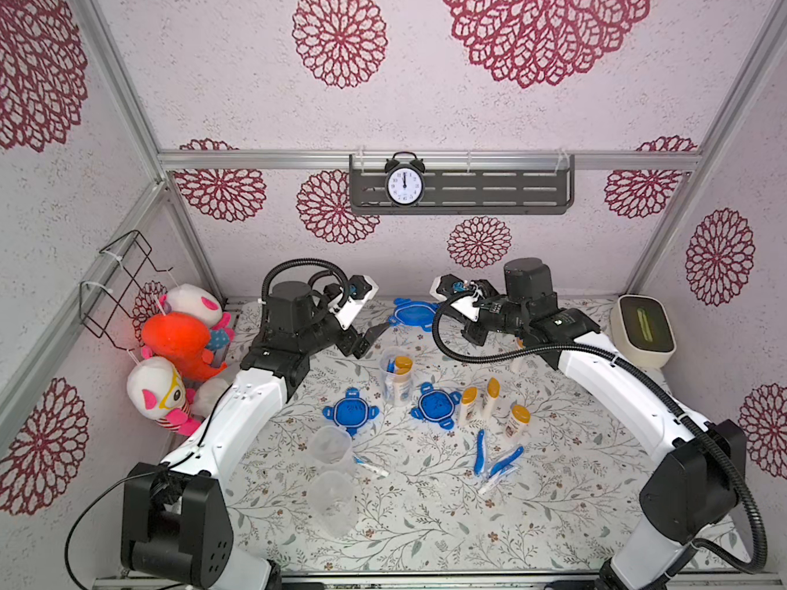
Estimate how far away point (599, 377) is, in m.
0.545
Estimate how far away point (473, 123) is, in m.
0.911
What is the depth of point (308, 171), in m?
0.989
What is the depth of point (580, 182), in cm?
102.0
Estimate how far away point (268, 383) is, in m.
0.570
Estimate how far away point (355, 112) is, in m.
0.887
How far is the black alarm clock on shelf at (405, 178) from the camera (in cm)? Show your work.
Real size ≈ 12.2 cm
Edges: (405, 150), (405, 206)
Size in the image = 206 - 150 = 56 px
Focal length ≈ 430 px
Distance from the camera = focal length · real size / size in the image = 430 · 12.2 / 56 = 93.7 cm
